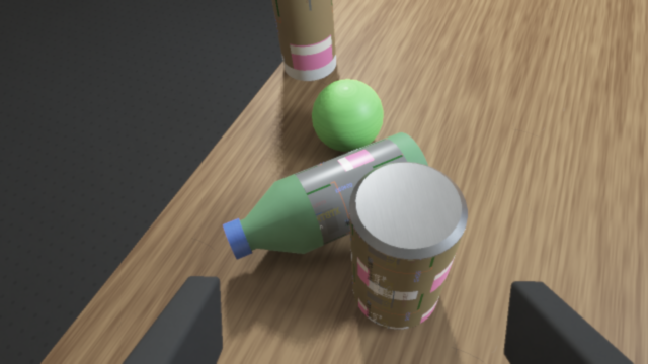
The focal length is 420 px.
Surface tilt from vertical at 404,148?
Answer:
88°
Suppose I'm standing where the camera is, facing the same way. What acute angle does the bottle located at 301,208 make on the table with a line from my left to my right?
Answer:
24°
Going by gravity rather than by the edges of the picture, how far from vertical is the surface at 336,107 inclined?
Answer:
55°
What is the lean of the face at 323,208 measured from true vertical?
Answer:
50°
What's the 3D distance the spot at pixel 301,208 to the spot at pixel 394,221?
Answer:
10.1 centimetres
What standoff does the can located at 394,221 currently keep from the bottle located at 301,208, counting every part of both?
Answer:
1.5 centimetres
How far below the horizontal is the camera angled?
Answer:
53°
